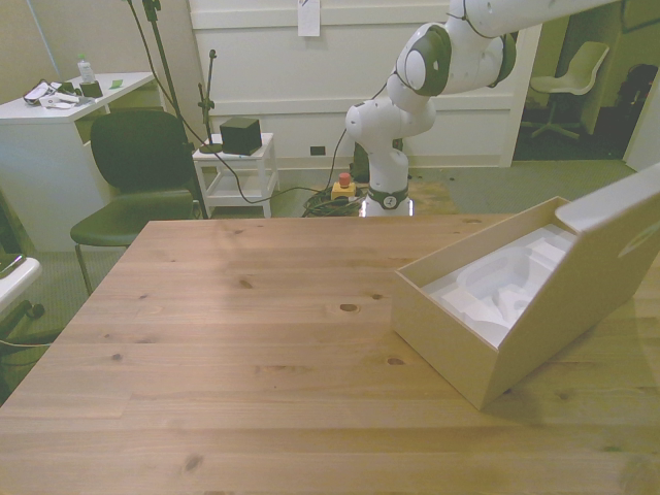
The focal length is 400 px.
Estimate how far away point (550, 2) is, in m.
0.57
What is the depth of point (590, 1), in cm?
56.7
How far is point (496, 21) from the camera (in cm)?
63.2
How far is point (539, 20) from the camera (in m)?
0.60
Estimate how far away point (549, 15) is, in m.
0.59
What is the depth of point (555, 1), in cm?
57.0
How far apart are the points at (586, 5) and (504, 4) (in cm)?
10.9
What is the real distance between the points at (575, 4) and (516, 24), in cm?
7.9
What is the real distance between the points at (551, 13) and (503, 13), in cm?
6.5
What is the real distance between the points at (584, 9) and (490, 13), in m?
0.13
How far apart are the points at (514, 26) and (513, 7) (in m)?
0.04
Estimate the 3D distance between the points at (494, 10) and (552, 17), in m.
0.08
